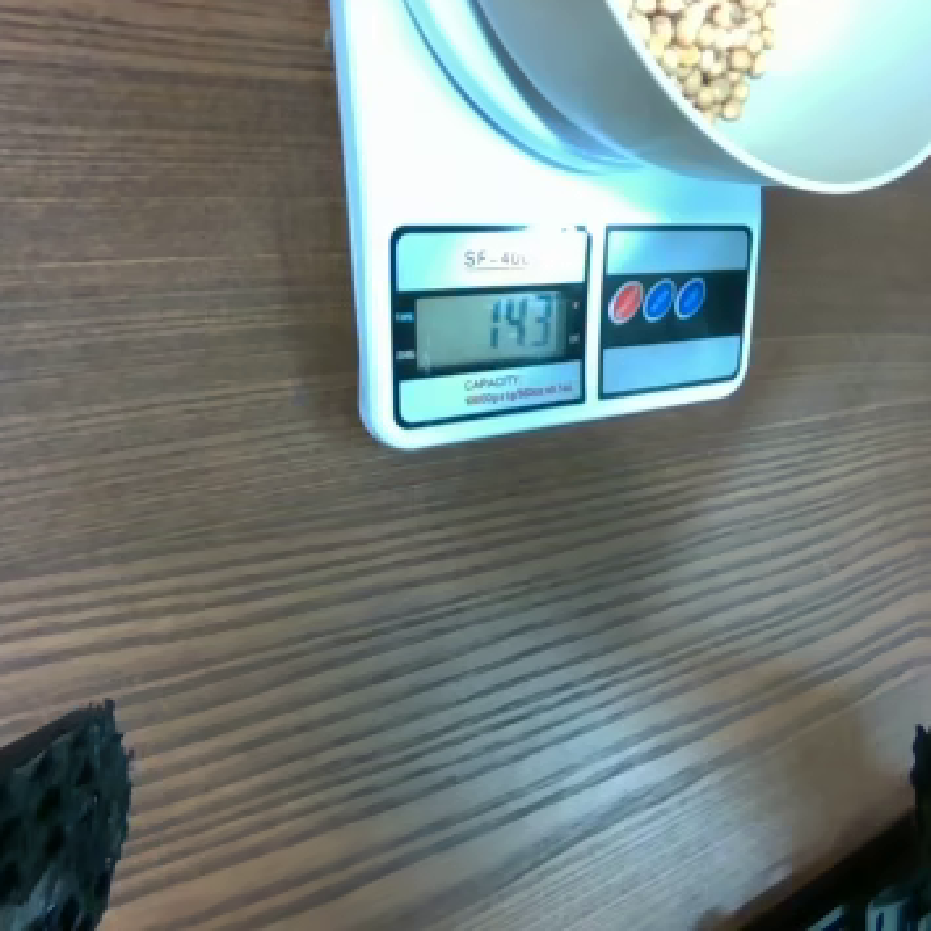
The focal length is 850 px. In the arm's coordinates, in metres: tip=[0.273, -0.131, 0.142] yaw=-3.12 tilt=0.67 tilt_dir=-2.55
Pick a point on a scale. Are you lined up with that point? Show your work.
Scale: pixel (554, 260)
Where the gripper would land, going straight down: (206, 529)
Offset right in the image ~ 0.098 m
Offset up in the image ~ 0.076 m
Image right, in the arm's axes = (cos(yaw), sin(yaw)) = (cos(-3.12), sin(-3.12)) = (-1.000, -0.022)
Image up, in the arm's axes = (-sin(yaw), cos(yaw)) = (0.022, -1.000)
Move = offset right * image right + offset up * image up = 0.098 * (-1.000, -0.022) + 0.076 * (0.022, -1.000) = (-0.096, -0.078) m
Target = tip + move = (0.273, -0.131) + (-0.096, -0.078) = (0.177, -0.209) m
Distance to move = sqrt((-0.096)**2 + (-0.078)**2) = 0.124 m
Lined up (within 0.02 m)? 0.124 >= 0.02, so no
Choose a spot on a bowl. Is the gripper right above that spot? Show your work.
Bowl: pixel (864, 93)
Where the gripper would land, going straight down: (206, 529)
Offset right in the image ~ 0.167 m
Offset up in the image ~ 0.123 m
Image right, in the arm's axes = (cos(yaw), sin(yaw)) = (cos(-3.12), sin(-3.12)) = (-1.000, -0.022)
Image up, in the arm's axes = (-sin(yaw), cos(yaw)) = (0.022, -1.000)
Move = offset right * image right + offset up * image up = 0.167 * (-1.000, -0.022) + 0.123 * (0.022, -1.000) = (-0.164, -0.127) m
Target = tip + move = (0.273, -0.131) + (-0.164, -0.127) = (0.109, -0.258) m
Distance to move = sqrt((-0.164)**2 + (-0.127)**2) = 0.207 m
Lined up (within 0.02 m)? 0.207 >= 0.02, so no
